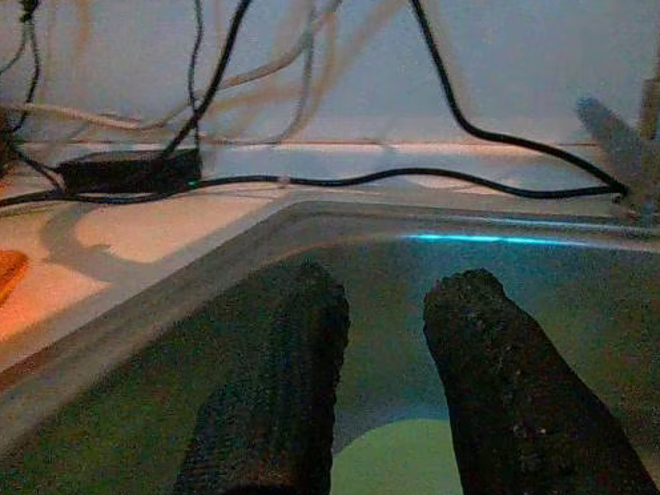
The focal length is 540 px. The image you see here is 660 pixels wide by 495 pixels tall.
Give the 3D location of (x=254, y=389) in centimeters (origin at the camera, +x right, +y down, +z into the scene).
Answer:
(-0.9, 1.8, 6.8)

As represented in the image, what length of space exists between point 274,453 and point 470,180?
0.380m

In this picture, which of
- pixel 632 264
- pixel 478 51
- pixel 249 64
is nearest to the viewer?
pixel 632 264

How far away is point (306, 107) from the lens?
18.22 inches

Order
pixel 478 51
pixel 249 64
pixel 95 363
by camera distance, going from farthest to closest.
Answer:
pixel 249 64 → pixel 478 51 → pixel 95 363

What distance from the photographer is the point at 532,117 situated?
38.4cm

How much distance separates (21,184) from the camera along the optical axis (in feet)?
1.889

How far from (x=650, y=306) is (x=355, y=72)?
0.272 m

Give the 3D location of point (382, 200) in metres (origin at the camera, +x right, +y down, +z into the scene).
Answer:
(0.042, -0.037, 0.418)

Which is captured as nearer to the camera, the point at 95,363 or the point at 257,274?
the point at 95,363

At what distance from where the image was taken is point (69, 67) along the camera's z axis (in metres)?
0.564

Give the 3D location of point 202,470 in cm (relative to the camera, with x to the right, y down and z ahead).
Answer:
(-1.4, 2.6, 6.2)

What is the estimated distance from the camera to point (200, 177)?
520 millimetres

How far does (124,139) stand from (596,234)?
0.454 meters

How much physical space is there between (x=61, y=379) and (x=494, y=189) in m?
0.315

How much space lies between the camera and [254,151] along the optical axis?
499 millimetres

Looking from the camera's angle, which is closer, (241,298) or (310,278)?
(310,278)

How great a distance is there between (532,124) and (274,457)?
37.8cm

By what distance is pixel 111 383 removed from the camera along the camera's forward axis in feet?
0.782

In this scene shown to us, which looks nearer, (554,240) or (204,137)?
(554,240)

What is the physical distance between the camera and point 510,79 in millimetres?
379

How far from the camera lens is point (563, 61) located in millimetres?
359

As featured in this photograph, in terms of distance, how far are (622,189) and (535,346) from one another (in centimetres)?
34.1
